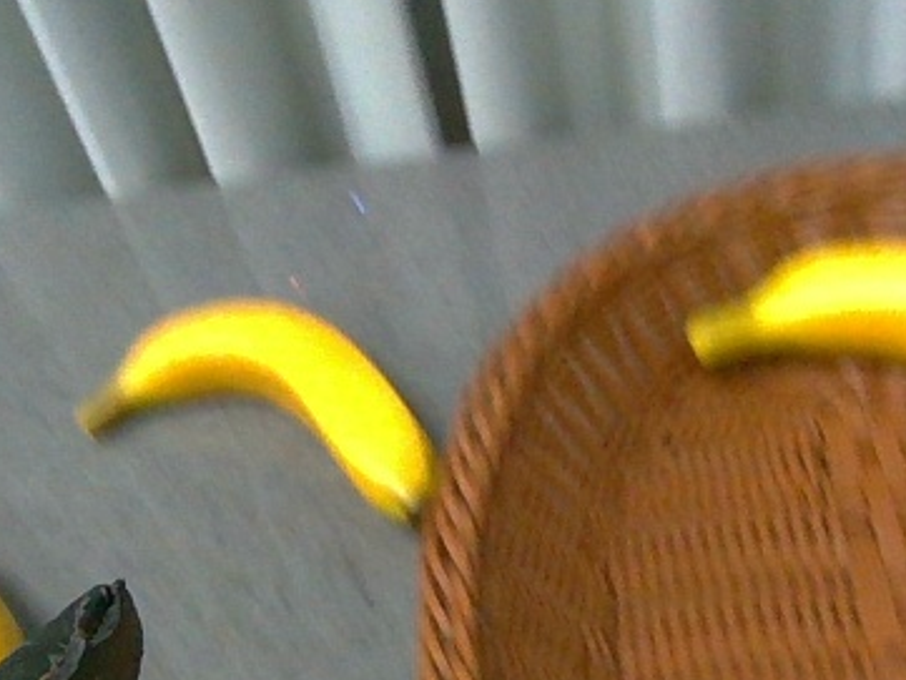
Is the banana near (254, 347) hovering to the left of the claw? yes
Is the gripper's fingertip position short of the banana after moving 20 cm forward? yes
